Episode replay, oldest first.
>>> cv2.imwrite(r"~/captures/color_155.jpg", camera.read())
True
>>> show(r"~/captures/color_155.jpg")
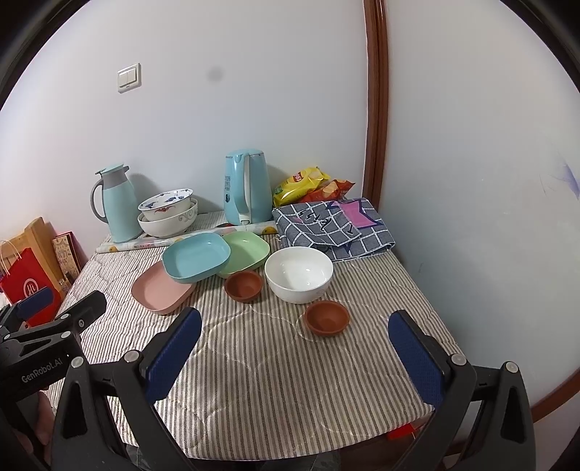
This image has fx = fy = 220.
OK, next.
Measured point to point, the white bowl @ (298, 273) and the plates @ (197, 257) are 8.8 inches apart.
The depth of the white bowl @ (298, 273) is 17.3 inches.
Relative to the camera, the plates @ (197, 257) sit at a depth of 18.0 inches.
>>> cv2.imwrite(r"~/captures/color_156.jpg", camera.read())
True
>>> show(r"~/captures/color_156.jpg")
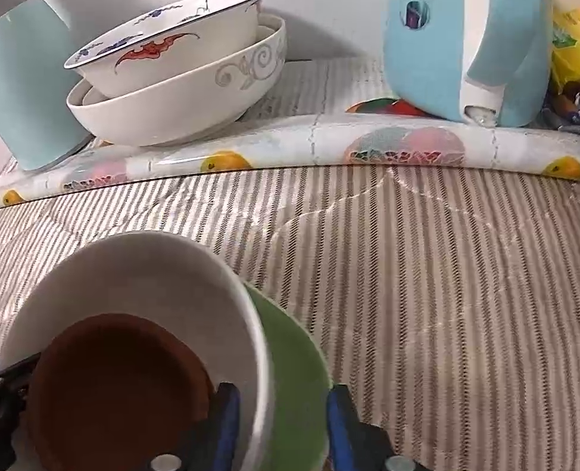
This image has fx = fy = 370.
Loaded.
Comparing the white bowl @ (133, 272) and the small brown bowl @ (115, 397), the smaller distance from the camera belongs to the small brown bowl.
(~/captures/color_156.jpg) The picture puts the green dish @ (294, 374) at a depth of 5.1 inches.
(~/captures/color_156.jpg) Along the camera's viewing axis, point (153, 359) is 4.7 inches out.
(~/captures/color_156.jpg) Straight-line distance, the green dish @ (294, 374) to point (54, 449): 3.8 inches.
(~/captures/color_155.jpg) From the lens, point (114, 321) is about 13.2 inches away.
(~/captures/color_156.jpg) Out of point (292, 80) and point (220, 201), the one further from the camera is point (292, 80).
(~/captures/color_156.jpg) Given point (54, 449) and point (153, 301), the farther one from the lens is point (153, 301).
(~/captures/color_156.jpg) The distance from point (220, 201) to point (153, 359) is 5.9 inches.
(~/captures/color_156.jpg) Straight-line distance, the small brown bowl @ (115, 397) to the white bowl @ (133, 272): 2.1 inches.
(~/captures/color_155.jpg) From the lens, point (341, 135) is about 26.7 inches away.
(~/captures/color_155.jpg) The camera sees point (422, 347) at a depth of 2.9 inches.
